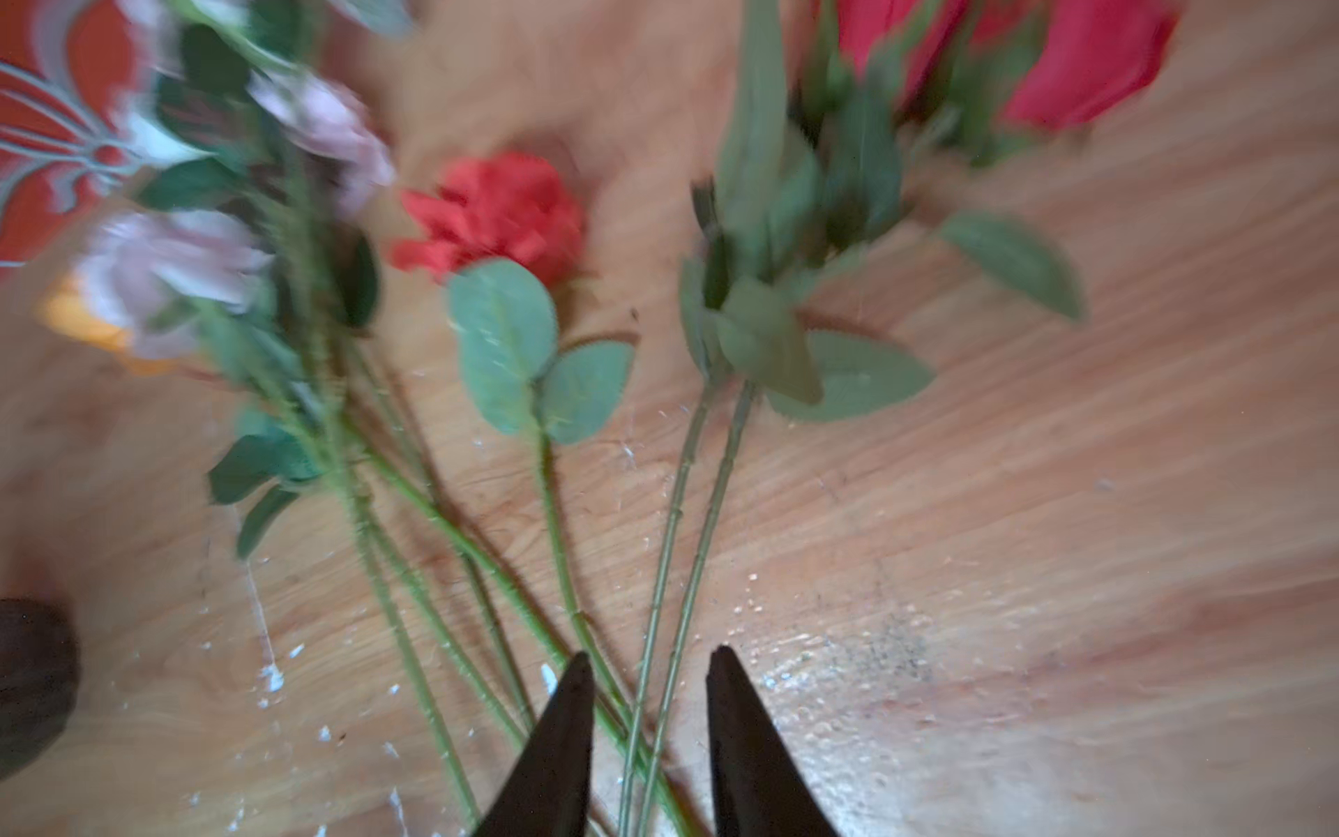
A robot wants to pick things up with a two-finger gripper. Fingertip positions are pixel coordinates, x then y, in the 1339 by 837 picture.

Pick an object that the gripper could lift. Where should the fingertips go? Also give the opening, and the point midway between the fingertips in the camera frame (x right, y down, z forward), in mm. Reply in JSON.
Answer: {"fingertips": [[444, 347], [587, 292]], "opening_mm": 76, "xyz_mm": [-64, -35, 212]}

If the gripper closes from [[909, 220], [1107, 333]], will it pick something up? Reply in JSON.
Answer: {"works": false, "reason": "blocked"}

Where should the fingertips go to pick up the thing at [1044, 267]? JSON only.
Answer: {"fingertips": [[971, 309], [1042, 228]]}

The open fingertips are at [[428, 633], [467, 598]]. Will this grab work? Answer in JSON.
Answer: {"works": true}

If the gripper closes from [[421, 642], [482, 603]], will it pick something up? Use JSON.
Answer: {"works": true}

